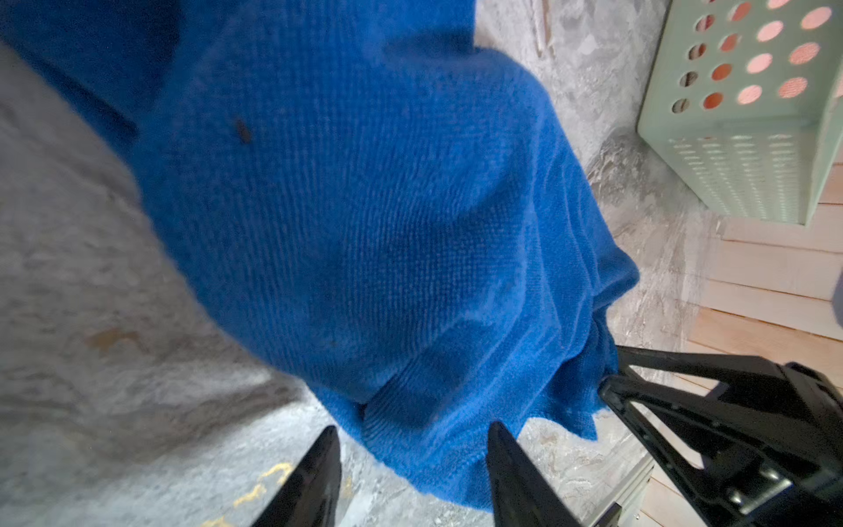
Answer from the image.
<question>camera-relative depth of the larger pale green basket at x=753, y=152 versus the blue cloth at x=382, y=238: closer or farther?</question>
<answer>Farther.</answer>
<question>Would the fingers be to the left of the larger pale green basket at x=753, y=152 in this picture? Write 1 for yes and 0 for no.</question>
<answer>1</answer>
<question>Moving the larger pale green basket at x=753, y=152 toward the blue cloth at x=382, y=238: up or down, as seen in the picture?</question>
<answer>Down.</answer>
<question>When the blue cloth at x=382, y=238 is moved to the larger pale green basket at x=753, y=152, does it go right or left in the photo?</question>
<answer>Right.</answer>
